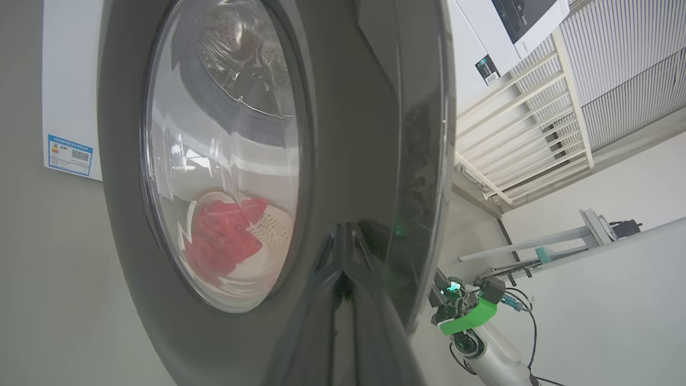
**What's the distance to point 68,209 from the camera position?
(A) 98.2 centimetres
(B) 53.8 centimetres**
B

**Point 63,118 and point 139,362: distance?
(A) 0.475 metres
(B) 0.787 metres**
A

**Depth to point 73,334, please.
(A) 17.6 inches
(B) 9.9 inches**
A

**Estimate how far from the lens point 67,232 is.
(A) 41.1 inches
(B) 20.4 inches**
B

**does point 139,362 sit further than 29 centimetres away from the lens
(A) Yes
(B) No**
A

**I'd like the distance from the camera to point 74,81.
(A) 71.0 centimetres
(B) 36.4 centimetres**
B

